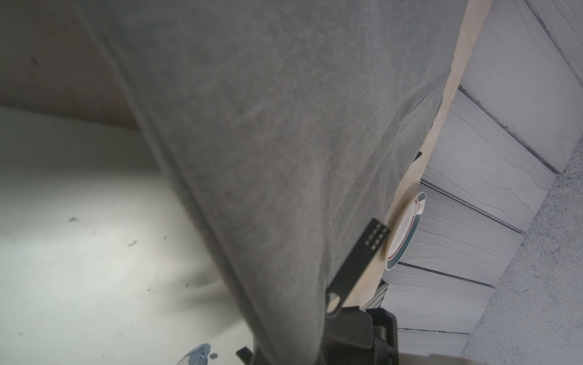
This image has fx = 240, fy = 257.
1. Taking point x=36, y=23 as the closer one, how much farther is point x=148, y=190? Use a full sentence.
Relative to point x=36, y=23, point x=148, y=190 is further back by 3.5 cm.
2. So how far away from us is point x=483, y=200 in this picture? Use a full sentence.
The camera sees point x=483, y=200 at a depth of 58.8 cm.
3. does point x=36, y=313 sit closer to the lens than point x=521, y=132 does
Yes.
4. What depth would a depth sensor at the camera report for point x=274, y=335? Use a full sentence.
Along the camera's viewing axis, point x=274, y=335 is 8.0 cm out.
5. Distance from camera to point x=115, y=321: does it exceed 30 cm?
No.
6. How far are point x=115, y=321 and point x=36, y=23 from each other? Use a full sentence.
In the real scene, point x=115, y=321 and point x=36, y=23 are separated by 11.7 cm, point to point.
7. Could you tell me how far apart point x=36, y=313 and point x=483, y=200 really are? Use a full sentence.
The straight-line distance between point x=36, y=313 and point x=483, y=200 is 74.4 cm.
